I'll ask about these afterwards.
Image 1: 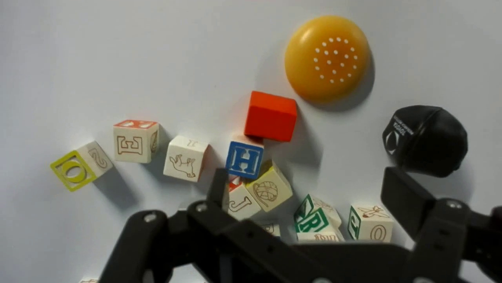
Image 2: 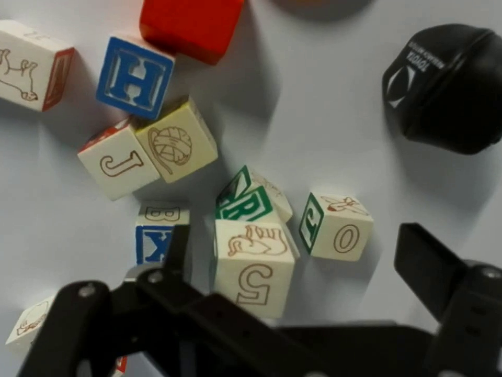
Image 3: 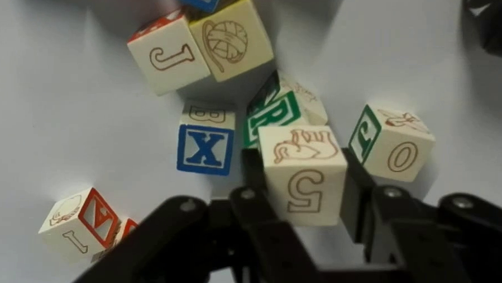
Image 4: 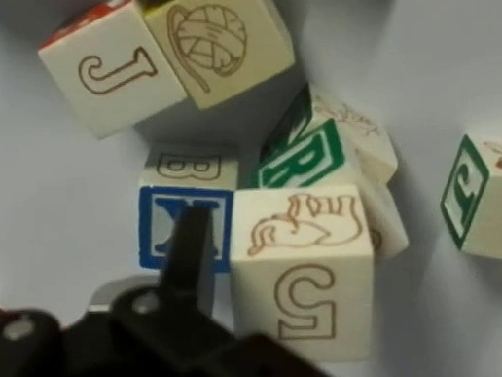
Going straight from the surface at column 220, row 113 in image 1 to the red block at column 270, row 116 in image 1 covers 5 cm.
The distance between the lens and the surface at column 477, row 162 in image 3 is 26 cm.
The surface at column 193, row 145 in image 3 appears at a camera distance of 21 cm.
